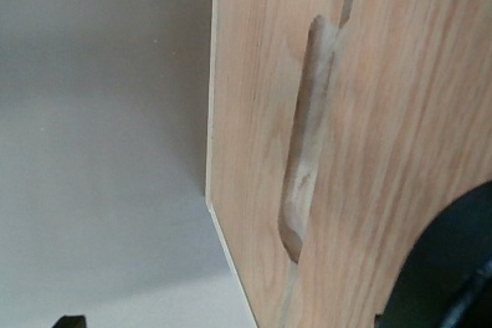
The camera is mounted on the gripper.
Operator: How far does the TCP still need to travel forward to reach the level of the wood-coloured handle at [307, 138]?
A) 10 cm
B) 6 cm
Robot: B
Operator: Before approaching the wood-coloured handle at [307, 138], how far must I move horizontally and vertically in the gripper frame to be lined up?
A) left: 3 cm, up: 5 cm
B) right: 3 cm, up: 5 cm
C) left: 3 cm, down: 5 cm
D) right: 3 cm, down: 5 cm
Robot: B
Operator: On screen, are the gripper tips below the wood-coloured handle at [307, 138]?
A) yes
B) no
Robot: A
